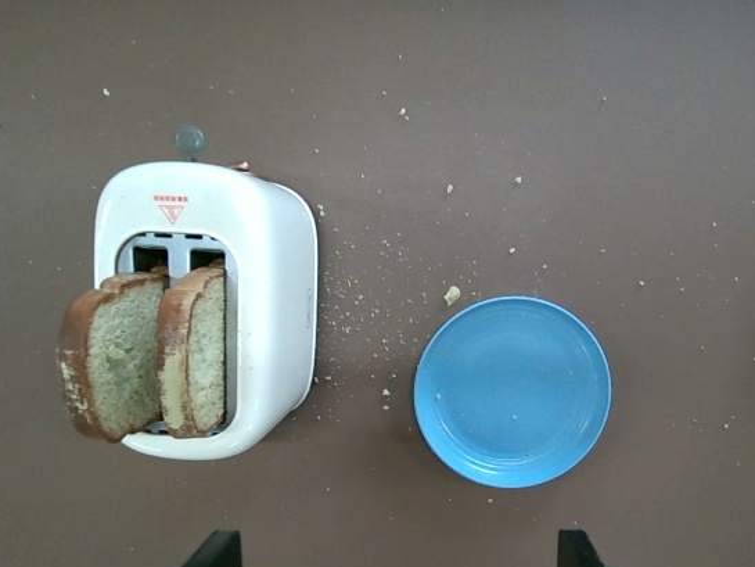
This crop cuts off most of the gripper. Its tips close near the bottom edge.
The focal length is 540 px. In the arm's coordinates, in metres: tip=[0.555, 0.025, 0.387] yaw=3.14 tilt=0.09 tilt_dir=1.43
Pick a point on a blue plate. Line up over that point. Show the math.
Blue plate: at (511, 380)
Spot straight below the gripper: (430, 331)
Error right in the image ≈ 0.083 m
Error up in the image ≈ -0.052 m
Image right, in the arm's axes = (cos(yaw), sin(yaw)) = (cos(3.14), sin(3.14)) = (-1.000, 0.002)
Image up, in the arm's axes = (-sin(yaw), cos(yaw)) = (-0.002, -1.000)
Move = error right × image right + error up × image up = 0.083 × (-1.000, 0.002) + (-0.052) × (-0.002, -1.000) = (-0.083, 0.052) m
Target = tip + move = (0.555, 0.025) + (-0.083, 0.052) = (0.472, 0.077) m
Distance to move = √((-0.083)² + 0.052²) = 0.098 m
Lined up to begin with (within 0.02 m)? 0.098 ≥ 0.02, so no
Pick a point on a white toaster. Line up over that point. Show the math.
White toaster: at (179, 215)
Spot straight below the gripper: (430, 331)
Error right in the image ≈ -0.170 m
Error up in the image ≈ 0.113 m
Image right, in the arm's axes = (cos(yaw), sin(yaw)) = (cos(3.14), sin(3.14)) = (-1.000, 0.002)
Image up, in the arm's axes = (-sin(yaw), cos(yaw)) = (-0.002, -1.000)
Move = error right × image right + error up × image up = -0.170 × (-1.000, 0.002) + 0.113 × (-0.002, -1.000) = (0.170, -0.113) m
Target = tip + move = (0.555, 0.025) + (0.170, -0.113) = (0.725, -0.088) m
Distance to move = √(0.170² + (-0.113)²) = 0.204 m
Lined up to begin with (within 0.02 m)? 0.204 ≥ 0.02, so no
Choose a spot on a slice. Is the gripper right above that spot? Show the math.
Slice: at (105, 354)
Spot straight below the gripper: (430, 331)
Error right in the image ≈ -0.198 m
Error up in the image ≈ 0.026 m (measured parallel to the ground, though from here the point appears below the landing spot)
Image right, in the arm's axes = (cos(yaw), sin(yaw)) = (cos(3.14), sin(3.14)) = (-1.000, 0.002)
Image up, in the arm's axes = (-sin(yaw), cos(yaw)) = (-0.002, -1.000)
Move = error right × image right + error up × image up = -0.198 × (-1.000, 0.002) + 0.026 × (-0.002, -1.000) = (0.198, -0.026) m
Target = tip + move = (0.555, 0.025) + (0.198, -0.026) = (0.753, -0.001) m
Distance to move = √(0.198² + (-0.026)²) = 0.200 m
Lined up (within 0.02 m)? 0.200 ≥ 0.02, so no
